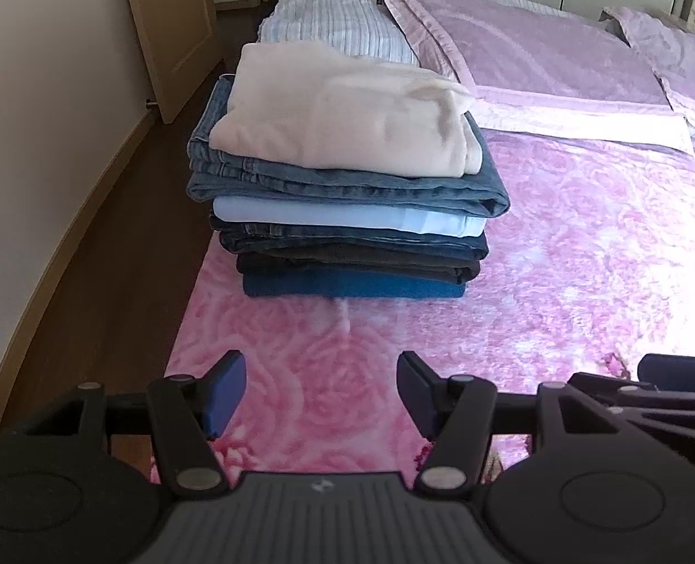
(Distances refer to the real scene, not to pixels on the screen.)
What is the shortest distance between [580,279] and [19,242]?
1491 millimetres

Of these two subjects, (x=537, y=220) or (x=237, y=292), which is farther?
(x=537, y=220)

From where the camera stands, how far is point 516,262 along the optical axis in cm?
57.1

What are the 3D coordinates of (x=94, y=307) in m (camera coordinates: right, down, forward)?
(-0.828, 0.089, 1.179)

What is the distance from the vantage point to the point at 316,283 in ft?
1.634

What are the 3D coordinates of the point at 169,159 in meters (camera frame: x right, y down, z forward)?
(-0.749, -0.517, 1.586)

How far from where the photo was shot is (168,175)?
1525 mm

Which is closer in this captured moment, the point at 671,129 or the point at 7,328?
the point at 671,129

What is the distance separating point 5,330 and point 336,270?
1203 mm

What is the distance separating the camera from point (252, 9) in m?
2.730

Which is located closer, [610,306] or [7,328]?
[610,306]

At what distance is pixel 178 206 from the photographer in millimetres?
1416

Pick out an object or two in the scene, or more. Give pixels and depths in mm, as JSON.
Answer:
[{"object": "pink rose-patterned blanket", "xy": [582, 258], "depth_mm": 580}, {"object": "striped pillow", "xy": [330, 20], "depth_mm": 782}, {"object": "cream garment", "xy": [340, 119], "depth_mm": 353}]

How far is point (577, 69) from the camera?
710 millimetres

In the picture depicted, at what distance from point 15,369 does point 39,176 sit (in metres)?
0.655

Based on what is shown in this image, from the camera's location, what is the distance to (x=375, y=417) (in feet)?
1.395

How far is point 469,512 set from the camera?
5.6 cm

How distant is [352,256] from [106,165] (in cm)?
148.0
